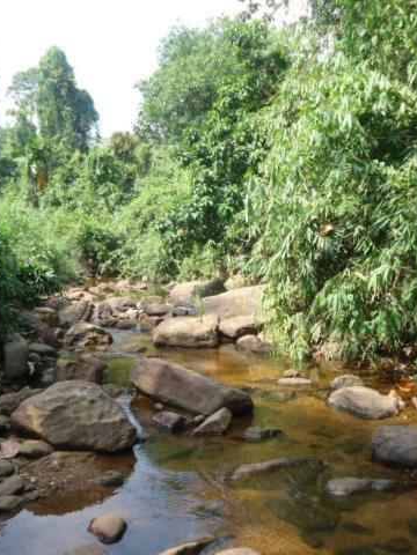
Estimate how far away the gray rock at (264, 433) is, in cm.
471.1
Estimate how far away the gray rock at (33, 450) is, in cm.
409.0
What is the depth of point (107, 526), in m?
3.199
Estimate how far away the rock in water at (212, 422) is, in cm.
474.6
